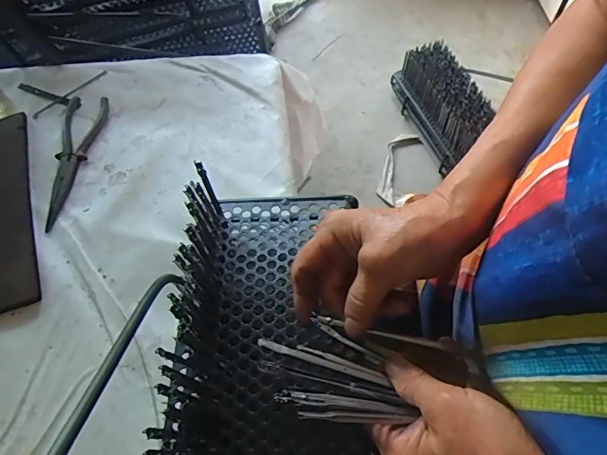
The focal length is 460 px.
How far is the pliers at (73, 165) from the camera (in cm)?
55.0
